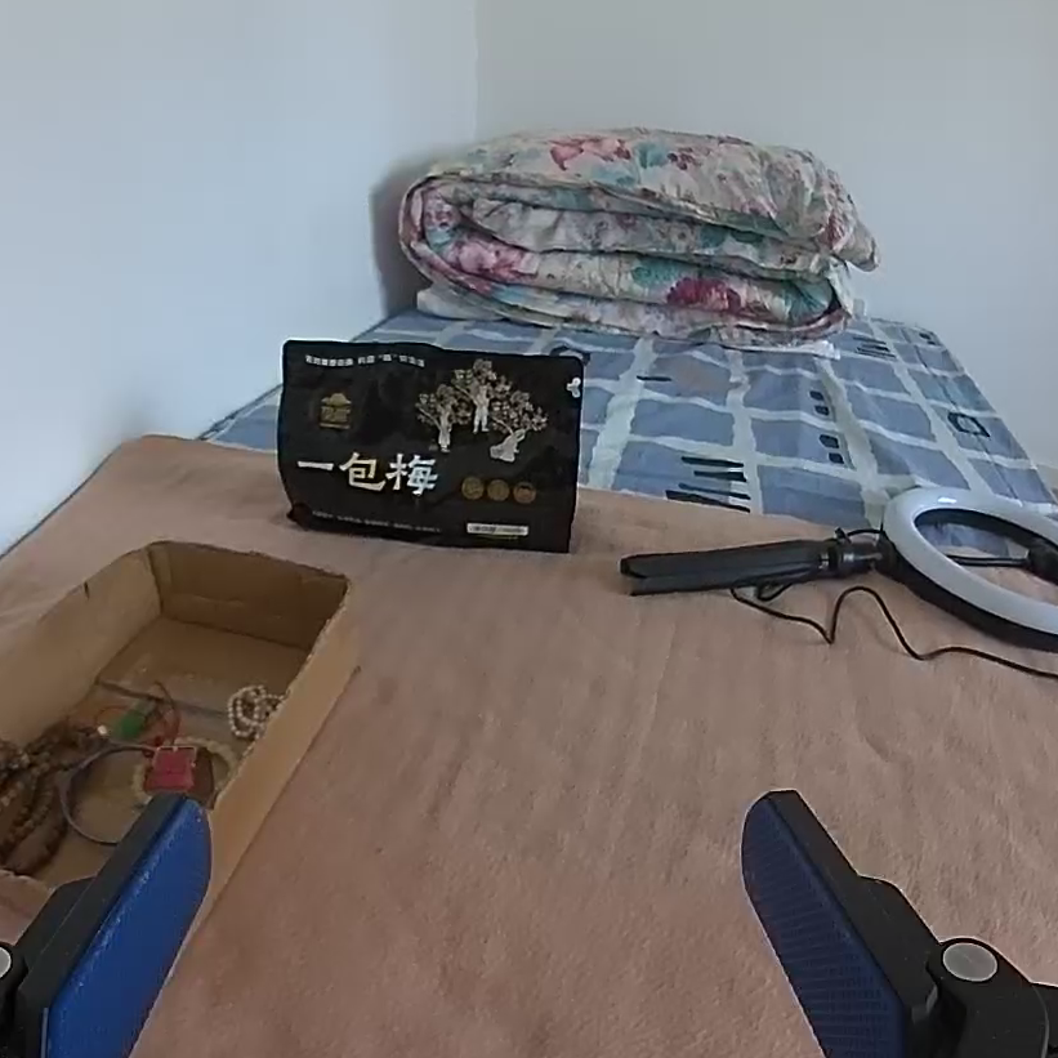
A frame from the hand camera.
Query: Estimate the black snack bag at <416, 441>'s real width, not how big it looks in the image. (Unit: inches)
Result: Around 5.9 inches.
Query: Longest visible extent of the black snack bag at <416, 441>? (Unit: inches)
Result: Around 9.2 inches.
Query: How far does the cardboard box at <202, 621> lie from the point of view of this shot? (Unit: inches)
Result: Around 20.5 inches.
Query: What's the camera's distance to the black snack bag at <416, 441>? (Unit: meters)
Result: Around 0.593 meters.
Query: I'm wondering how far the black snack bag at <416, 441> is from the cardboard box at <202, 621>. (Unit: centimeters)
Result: Around 20.8 centimeters.
